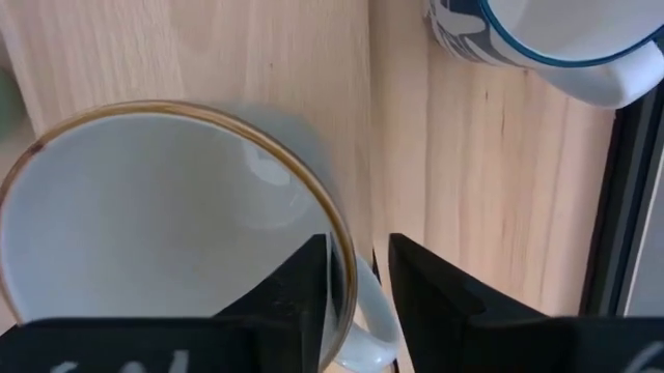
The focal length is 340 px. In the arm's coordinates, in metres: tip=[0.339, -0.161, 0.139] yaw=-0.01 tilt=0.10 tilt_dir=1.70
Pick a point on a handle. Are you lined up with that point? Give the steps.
Handle: at (609, 84)
Where the gripper would land: (362, 246)
Offset right in the picture ≈ 0.111 m
Offset up in the picture ≈ 0.053 m
Picture right, in the arm's axes = (cos(yaw), sin(yaw)) = (cos(-0.01), sin(-0.01)) = (1.000, -0.010)
Picture up, in the arm's axes = (-sin(yaw), cos(yaw)) = (0.010, 1.000)
Move = offset right · picture right + offset up · picture up = 0.111 · (1.000, -0.010) + 0.053 · (0.010, 1.000) = (0.112, 0.052) m
Target = tip + move = (0.339, -0.161) + (0.112, 0.052) = (0.451, -0.109) m
Distance to move = √(0.112² + 0.052²) = 0.123 m
Lined up (within 0.02 m)? 0.123 ≥ 0.02, so no
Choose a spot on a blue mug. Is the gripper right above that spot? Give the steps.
Blue mug: at (582, 40)
Where the gripper would land: (362, 246)
Offset right in the picture ≈ 0.086 m
Offset up in the picture ≈ 0.069 m
Picture right, in the arm's axes = (cos(yaw), sin(yaw)) = (cos(-0.01), sin(-0.01)) = (1.000, -0.010)
Picture up, in the arm's axes = (-sin(yaw), cos(yaw)) = (0.010, 1.000)
Move = offset right · picture right + offset up · picture up = 0.086 · (1.000, -0.010) + 0.069 · (0.010, 1.000) = (0.087, 0.068) m
Target = tip + move = (0.339, -0.161) + (0.087, 0.068) = (0.426, -0.093) m
Distance to move = √(0.087² + 0.068²) = 0.110 m
Lined up (within 0.02 m)? 0.110 ≥ 0.02, so no
